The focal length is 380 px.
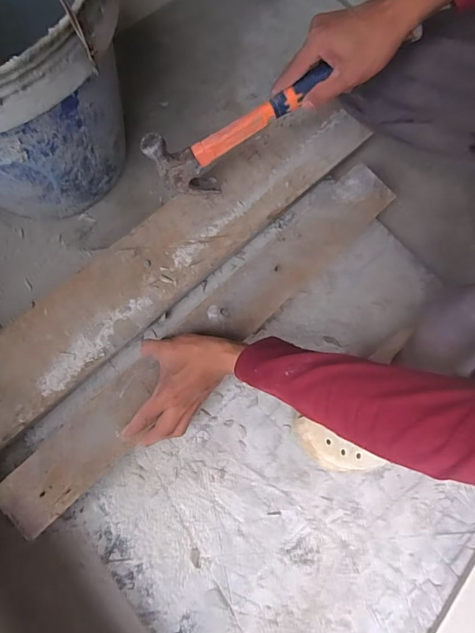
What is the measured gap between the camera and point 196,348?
44.2 cm

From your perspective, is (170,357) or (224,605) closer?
(170,357)

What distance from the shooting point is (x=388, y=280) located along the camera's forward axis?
23.61 inches

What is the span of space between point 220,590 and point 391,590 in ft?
0.677

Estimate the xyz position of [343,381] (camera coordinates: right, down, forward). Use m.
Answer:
(0.093, 0.056, 0.368)

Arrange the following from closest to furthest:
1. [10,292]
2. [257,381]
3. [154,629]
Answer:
[257,381], [154,629], [10,292]

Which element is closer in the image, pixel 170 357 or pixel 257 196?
pixel 170 357

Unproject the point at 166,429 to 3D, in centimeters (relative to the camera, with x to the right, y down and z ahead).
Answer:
(-8.6, 12.9, 45.7)

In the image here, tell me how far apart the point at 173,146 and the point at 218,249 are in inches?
9.01

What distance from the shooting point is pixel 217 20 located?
65.8 cm

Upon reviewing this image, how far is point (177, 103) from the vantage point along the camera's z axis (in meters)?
0.623

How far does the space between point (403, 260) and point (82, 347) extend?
1.585ft

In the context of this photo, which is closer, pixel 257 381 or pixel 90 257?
pixel 257 381

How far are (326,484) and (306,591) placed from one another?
0.398ft

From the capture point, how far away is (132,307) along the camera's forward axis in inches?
19.80

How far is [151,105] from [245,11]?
27.8 centimetres

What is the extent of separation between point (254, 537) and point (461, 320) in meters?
0.370

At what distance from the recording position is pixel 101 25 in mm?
310

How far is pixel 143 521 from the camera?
50.7 centimetres

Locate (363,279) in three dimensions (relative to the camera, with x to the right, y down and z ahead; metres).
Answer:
(0.185, -0.060, 0.597)

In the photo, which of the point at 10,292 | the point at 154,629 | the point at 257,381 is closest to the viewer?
the point at 257,381

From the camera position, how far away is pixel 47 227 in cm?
55.9

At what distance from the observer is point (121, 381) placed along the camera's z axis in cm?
47.7
